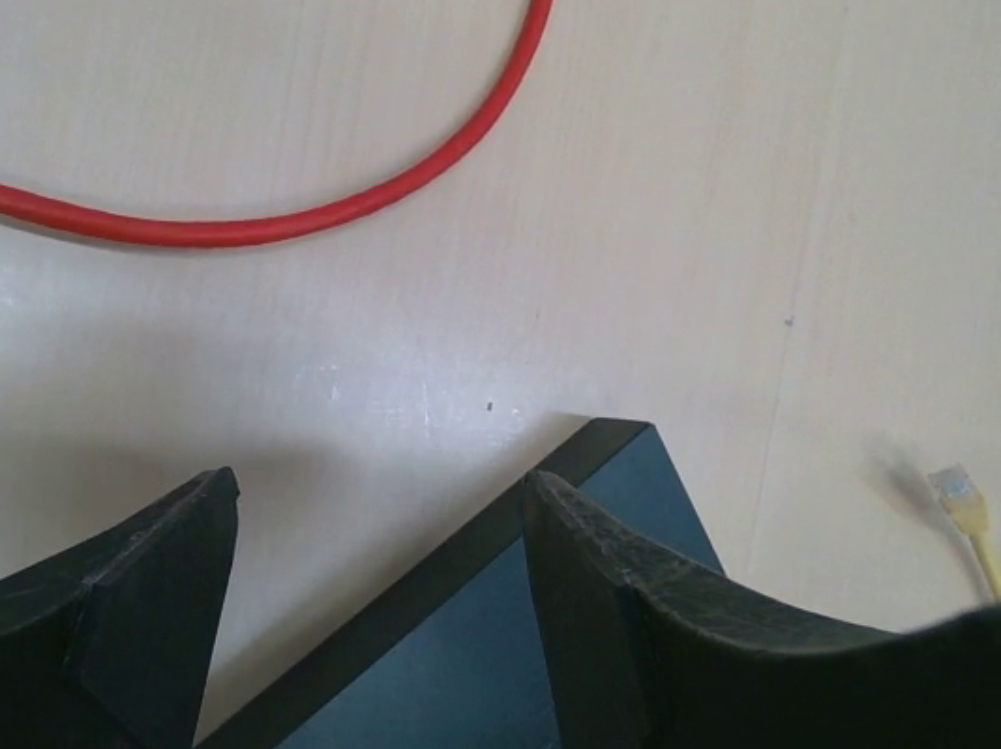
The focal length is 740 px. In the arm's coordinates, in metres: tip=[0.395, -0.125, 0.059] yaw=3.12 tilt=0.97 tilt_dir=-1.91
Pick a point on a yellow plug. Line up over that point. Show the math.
Yellow plug: at (960, 499)
Spot straight below the gripper: (310, 470)
Error right in the image ~ 0.288 m
Error up in the image ~ -0.023 m
Image right, in the arm's axes = (cos(yaw), sin(yaw)) = (cos(3.12), sin(3.12)) = (-1.000, 0.022)
Image up, in the arm's axes = (-sin(yaw), cos(yaw)) = (-0.022, -1.000)
Move = error right * image right + error up * image up = 0.288 * (-1.000, 0.022) + (-0.023) * (-0.022, -1.000) = (-0.287, 0.029) m
Target = tip + move = (0.395, -0.125) + (-0.287, 0.029) = (0.108, -0.096) m
Distance to move = sqrt((-0.287)**2 + 0.029**2) = 0.288 m
Already lined up (within 0.02 m)? 0.288 >= 0.02, so no
